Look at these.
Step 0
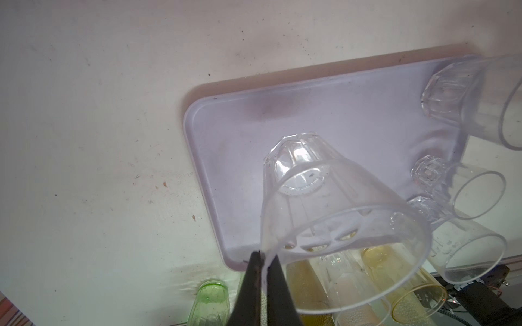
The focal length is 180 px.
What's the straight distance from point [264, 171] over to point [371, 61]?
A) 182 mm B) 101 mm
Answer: A
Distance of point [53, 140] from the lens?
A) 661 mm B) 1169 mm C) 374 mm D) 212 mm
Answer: D
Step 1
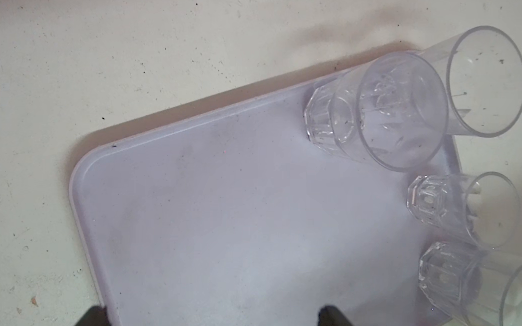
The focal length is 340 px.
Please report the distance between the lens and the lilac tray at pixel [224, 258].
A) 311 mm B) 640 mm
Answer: A
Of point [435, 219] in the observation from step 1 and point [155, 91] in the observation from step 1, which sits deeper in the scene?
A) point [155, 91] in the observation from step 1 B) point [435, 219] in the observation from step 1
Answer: B
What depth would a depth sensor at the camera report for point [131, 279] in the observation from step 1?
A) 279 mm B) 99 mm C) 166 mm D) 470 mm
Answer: A
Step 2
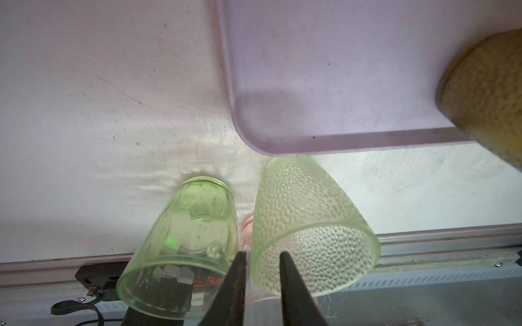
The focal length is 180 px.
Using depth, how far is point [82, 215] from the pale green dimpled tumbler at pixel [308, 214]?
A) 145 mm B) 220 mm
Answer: B
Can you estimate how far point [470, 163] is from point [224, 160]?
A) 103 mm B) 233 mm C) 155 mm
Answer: B
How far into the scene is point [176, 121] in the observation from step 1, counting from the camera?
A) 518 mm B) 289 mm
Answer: B
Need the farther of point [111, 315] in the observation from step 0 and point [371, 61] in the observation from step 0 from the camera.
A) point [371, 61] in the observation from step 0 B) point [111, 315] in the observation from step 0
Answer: B
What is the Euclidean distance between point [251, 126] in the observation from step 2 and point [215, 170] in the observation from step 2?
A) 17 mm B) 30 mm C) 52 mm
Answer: C
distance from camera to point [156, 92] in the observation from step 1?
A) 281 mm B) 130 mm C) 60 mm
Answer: A
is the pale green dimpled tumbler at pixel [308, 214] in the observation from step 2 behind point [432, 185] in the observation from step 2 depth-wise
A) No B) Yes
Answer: A
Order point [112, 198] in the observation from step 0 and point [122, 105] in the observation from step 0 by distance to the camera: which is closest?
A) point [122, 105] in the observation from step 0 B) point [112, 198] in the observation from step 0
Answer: A
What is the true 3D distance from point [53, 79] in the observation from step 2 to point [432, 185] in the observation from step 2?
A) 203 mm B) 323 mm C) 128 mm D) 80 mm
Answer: B
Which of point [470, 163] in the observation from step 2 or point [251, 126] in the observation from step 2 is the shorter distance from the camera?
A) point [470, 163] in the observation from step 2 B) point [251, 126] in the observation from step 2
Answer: B
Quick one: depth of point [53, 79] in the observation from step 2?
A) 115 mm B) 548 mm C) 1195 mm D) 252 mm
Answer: A
